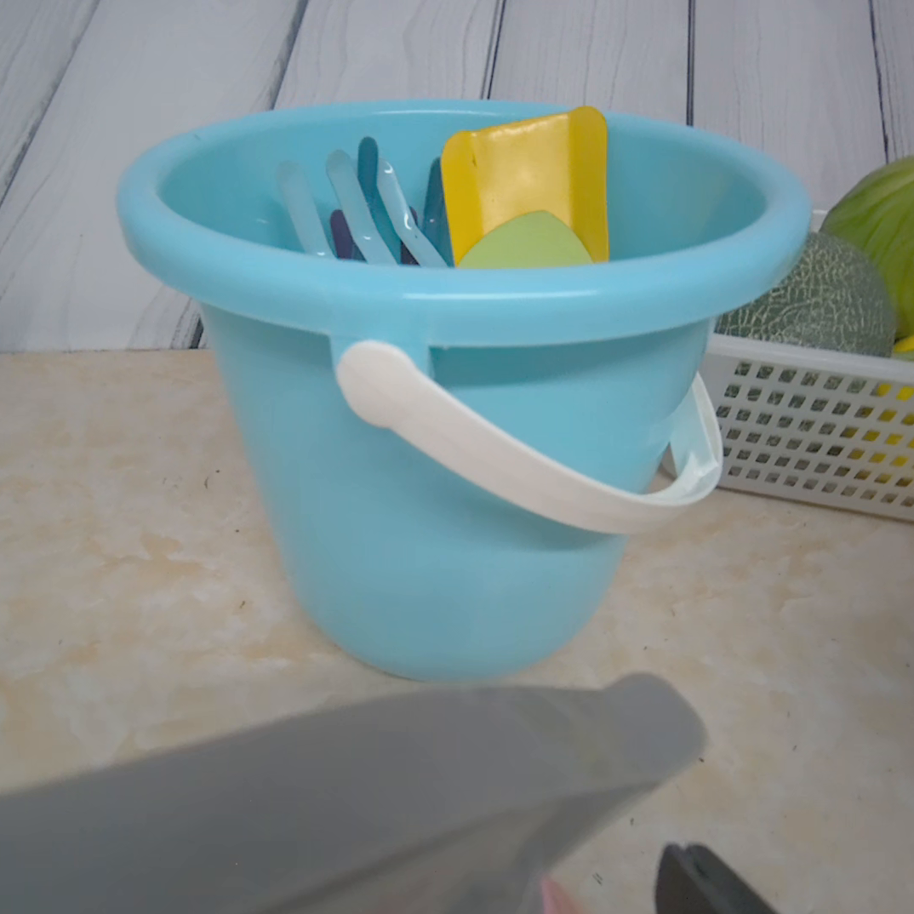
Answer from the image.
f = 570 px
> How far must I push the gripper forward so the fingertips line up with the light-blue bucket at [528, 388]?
7.1 centimetres.
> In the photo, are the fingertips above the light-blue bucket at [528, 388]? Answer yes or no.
No.
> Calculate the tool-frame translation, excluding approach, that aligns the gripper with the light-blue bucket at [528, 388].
Right by 2.5 centimetres, up by 5.6 centimetres.
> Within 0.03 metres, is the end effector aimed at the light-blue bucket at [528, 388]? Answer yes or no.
No.
